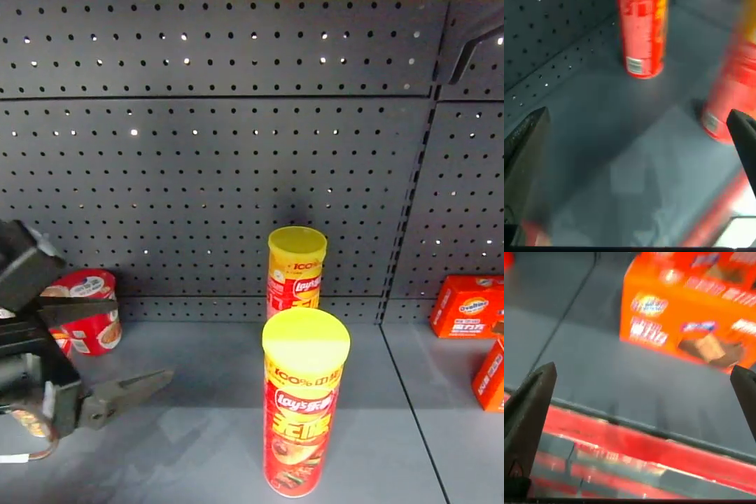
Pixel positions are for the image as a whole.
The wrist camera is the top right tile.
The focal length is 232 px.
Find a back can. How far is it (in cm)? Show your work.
Position in the image: (642, 35)
Endpoints: (622, 39), (665, 39)
Apparent size = 665 - 622 = 43 px
Actual size ≈ 5.7 cm
Depth = focal length × actual size / apparent size = 232 × 5.7 / 43 = 30.8 cm
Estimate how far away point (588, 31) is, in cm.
35.2
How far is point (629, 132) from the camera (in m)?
0.326
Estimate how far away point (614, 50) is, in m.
0.399
